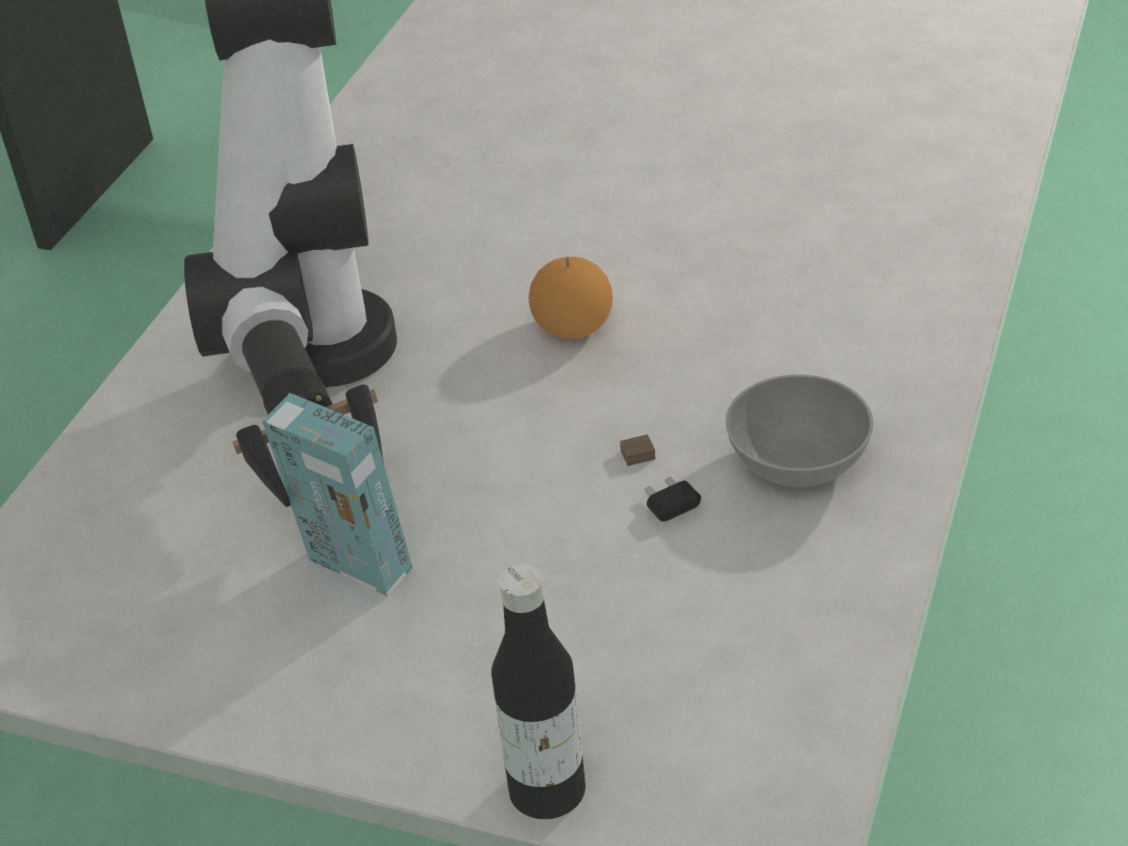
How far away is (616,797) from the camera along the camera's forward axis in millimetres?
1389

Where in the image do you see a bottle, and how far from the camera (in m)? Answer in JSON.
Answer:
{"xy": [536, 703], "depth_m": 1.291}

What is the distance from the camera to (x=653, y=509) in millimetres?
1611

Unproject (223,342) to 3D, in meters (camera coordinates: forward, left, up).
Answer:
(1.708, 0.322, 0.076)

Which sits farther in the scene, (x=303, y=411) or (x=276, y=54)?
(x=276, y=54)

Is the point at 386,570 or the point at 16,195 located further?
the point at 16,195

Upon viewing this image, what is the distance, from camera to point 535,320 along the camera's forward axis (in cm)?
181.0

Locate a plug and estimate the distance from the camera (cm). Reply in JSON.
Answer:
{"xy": [672, 499], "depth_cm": 161.0}

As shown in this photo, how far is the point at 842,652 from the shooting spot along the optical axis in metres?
1.483

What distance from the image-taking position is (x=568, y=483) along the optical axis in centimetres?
166.2

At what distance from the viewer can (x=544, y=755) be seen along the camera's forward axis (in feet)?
4.360

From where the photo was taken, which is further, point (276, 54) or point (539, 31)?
point (539, 31)

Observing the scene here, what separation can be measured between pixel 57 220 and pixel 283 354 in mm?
2040

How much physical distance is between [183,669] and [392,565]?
196mm

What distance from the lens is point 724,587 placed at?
1548 millimetres

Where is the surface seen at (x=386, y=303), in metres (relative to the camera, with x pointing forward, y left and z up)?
(1.838, 0.180, 0.122)

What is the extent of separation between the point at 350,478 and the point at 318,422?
5.4 cm

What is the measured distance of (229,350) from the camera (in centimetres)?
167.8

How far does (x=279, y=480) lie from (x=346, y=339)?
28.2 centimetres
